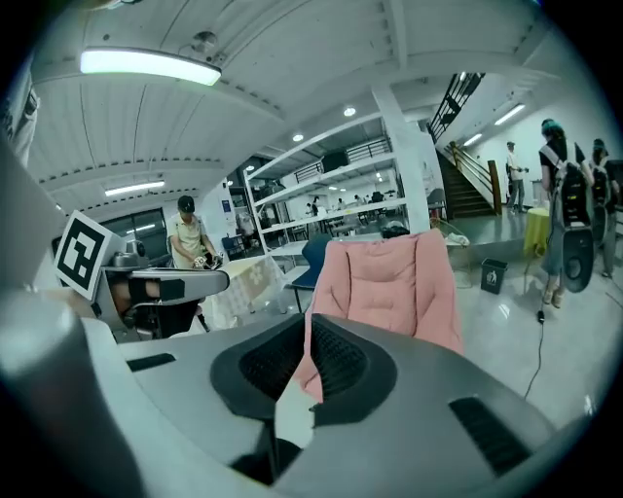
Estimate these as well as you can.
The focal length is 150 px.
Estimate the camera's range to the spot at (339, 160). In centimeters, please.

134.2 cm

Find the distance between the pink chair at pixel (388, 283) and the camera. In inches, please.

27.3 in

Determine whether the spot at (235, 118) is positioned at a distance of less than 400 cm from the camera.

yes

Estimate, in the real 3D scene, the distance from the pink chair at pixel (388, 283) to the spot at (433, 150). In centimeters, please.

336.0 cm

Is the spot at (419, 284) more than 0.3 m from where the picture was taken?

yes

